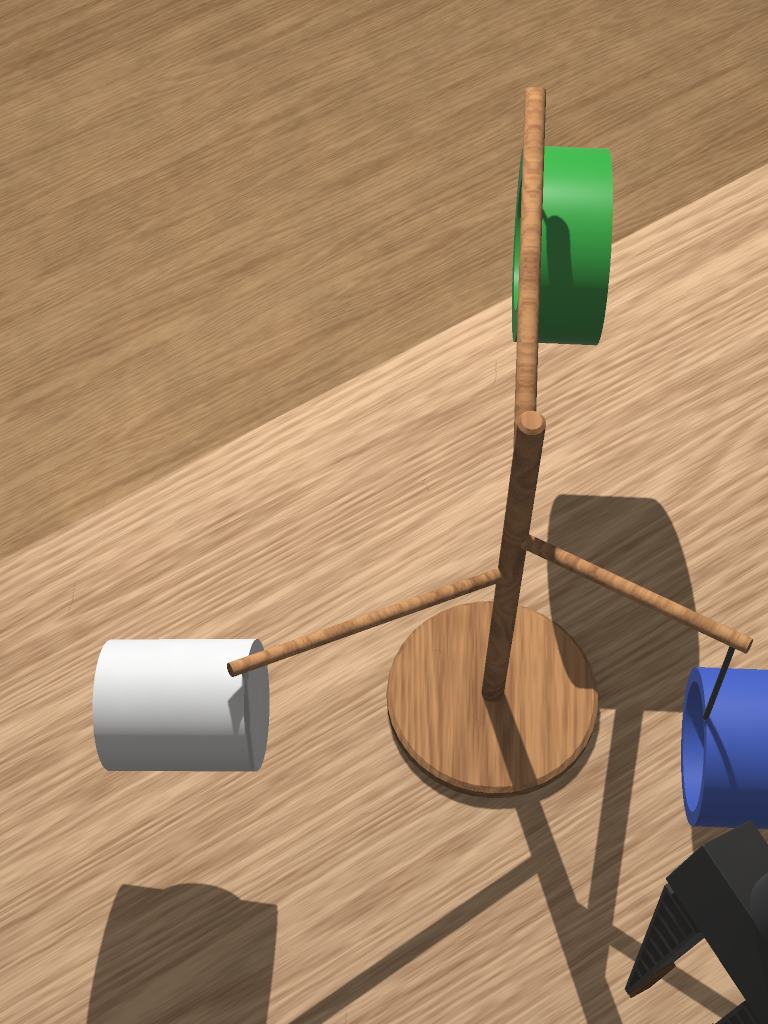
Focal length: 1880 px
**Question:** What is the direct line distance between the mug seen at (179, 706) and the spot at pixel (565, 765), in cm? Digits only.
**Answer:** 28.6

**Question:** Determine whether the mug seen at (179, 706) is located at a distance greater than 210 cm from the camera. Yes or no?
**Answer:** no

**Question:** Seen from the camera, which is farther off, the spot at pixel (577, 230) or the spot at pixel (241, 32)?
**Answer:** spot at pixel (241, 32)

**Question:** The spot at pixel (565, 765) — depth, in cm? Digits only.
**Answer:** 116.6

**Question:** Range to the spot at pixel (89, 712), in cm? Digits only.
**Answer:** 119.4

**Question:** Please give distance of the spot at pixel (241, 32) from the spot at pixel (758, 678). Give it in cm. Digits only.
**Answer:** 165.6

